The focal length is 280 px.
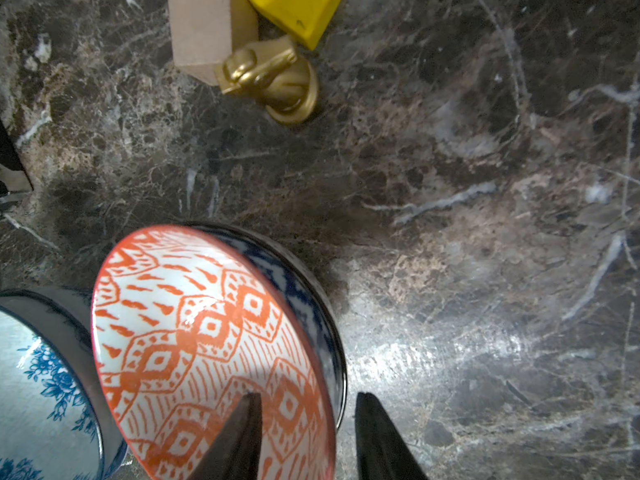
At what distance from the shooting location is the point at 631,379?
13.9 cm

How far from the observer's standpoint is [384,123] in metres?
0.14

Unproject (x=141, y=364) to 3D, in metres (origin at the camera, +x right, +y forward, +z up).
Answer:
(-0.086, 0.128, -0.056)

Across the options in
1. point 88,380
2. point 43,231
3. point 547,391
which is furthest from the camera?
point 43,231

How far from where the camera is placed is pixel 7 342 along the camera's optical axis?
0.16m

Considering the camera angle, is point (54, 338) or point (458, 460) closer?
point (54, 338)

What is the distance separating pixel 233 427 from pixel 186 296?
0.07 meters

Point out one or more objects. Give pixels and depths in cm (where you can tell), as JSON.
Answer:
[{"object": "yellow block", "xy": [294, 10], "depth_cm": 12.5}, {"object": "tan block", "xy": [201, 29], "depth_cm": 12.0}, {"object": "orange-geometric bowl", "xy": [203, 333], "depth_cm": 13.4}, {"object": "dark-patterned bowl", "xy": [297, 290]}]

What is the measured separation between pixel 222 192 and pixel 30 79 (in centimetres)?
15.7

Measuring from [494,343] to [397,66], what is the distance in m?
0.14

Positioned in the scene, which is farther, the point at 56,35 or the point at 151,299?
the point at 56,35

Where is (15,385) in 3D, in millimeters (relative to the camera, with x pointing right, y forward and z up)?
(-201, 169, -89)

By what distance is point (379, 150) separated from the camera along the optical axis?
14.3 centimetres

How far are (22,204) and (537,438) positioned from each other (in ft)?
1.22

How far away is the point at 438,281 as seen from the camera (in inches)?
5.86

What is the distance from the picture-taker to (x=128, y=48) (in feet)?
0.53

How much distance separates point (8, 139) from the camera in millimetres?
191

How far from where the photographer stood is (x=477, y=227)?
141mm
